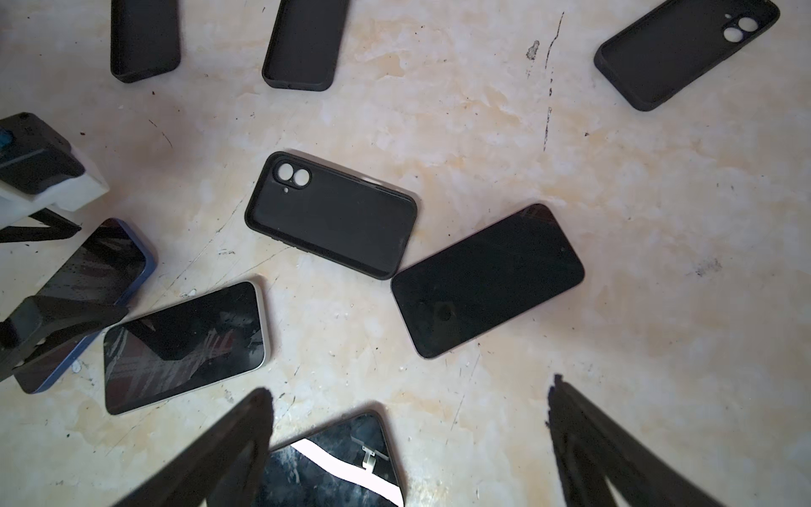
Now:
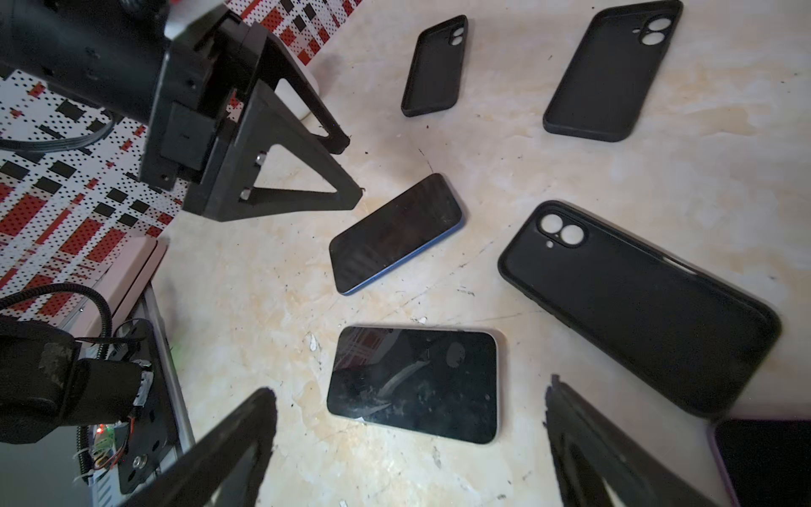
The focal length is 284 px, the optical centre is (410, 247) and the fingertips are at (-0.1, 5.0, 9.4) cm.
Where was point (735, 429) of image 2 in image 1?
[400, 277]
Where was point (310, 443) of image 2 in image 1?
[102, 456]
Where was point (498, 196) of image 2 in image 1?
[239, 156]
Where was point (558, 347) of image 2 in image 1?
[304, 270]
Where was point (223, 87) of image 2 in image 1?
out of view
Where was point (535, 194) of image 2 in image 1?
[270, 148]
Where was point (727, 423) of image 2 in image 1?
[397, 275]
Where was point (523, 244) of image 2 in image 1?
[266, 196]
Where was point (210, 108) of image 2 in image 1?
out of view
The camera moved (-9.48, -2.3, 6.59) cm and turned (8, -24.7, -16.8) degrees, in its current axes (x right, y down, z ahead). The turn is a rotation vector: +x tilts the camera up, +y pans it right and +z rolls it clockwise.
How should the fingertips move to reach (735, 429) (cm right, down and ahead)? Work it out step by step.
In image 1: (400, 277)
Lens distortion: small
Without the rotation = (400, 277) rotated by (-8, 24.7, 16.8) degrees = (512, 337)
Shift in x = 512 - 735 = -223 px
Pixels from centre = 512 - 410 = 102 px
Depth = (focal length × move right - pixels from centre × move ahead) / shift = (284 × (-9.48) - 102 × 6.59) / (-223) = (-2692.32 - 672.18) / (-223) = -3364.5 / (-223) = 15.1 cm
Right of the camera ≈ 17.4 cm
Down from the camera ≈ 9.1 cm
From the fingertips = (right, down, depth) - fingertips = (17.4, 9.1, 15.1) - (-0.1, 5.0, 9.4) = (17.5, 4.1, 5.7) cm
Between the fingers? no
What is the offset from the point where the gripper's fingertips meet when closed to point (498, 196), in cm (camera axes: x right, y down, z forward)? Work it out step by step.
In image 1: (239, 156)
Lens distortion: small
Without the rotation = (239, 156) rotated by (-8, 24.7, 16.8) degrees = (402, 185)
Shift in x = 402 - 498 = -96 px
Pixels from centre = 402 - 410 = -8 px
Depth = (focal length × move right - pixels from centre × move ahead) / shift = (284 × (-9.48) - (-8) × 6.59) / (-96) = (-2692.32 - (-52.72)) / (-96) = -2639.6 / (-96) = 27.5 cm
Right of the camera ≈ 8.5 cm
Down from the camera ≈ -4.6 cm
From the fingertips = (right, down, depth) - fingertips = (8.5, -4.6, 27.5) - (-0.1, 5.0, 9.4) = (8.6, -9.6, 18.1) cm
Between the fingers? no
